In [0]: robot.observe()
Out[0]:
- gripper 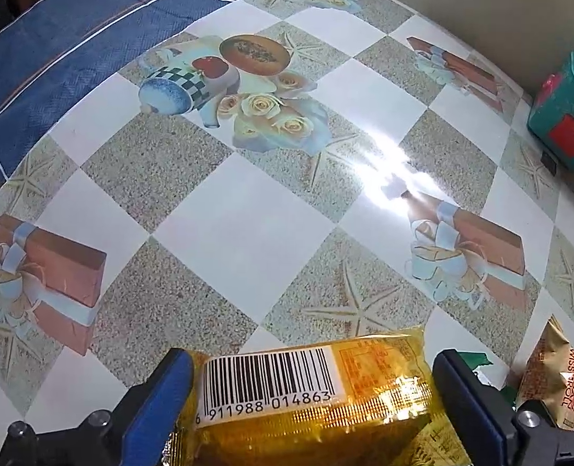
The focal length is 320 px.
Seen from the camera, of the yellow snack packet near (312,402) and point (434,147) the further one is point (434,147).
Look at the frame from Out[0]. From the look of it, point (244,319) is 13.6 cm from the camera.
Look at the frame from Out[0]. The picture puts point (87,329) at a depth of 12.4 cm.
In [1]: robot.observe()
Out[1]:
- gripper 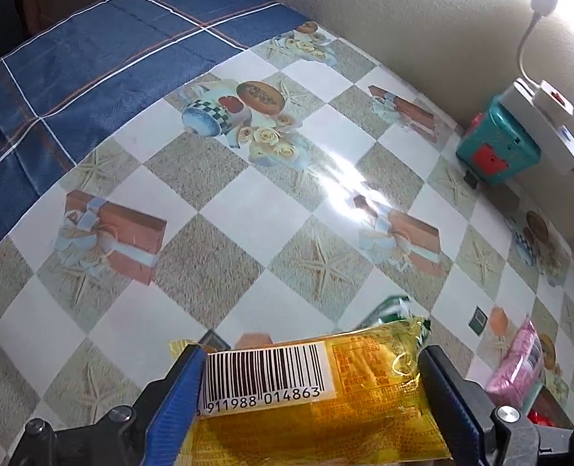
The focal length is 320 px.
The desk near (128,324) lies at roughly 19.1 cm from the camera.
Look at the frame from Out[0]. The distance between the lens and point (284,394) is 8.6 cm.
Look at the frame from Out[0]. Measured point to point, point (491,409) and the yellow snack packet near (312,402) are 5.1 cm apart.
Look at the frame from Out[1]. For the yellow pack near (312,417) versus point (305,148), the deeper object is point (305,148).
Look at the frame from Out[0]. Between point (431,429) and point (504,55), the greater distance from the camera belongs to point (504,55).
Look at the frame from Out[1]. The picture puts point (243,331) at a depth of 20.9 cm.
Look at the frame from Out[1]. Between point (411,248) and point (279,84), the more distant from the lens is point (279,84).
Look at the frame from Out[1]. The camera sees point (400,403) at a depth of 9.4 cm.
